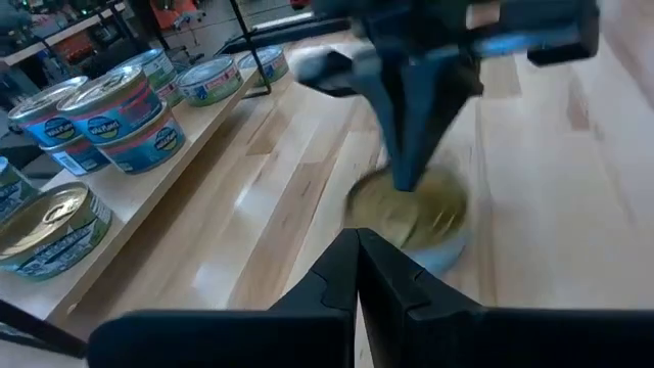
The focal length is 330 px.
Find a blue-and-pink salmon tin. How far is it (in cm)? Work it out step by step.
Position in the image: (114, 103)
Opposite edges: (76, 127), (149, 84)
Size in the image = sqrt((149 - 76)**2 + (127 - 84)**2) = 85 px
Actual size ~ 7.7 cm
Depth = focal length * actual size / size in the image = 330 * 7.7 / 85 = 29.9 cm
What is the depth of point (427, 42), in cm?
19.1
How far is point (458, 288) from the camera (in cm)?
20.7
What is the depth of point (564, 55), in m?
0.183
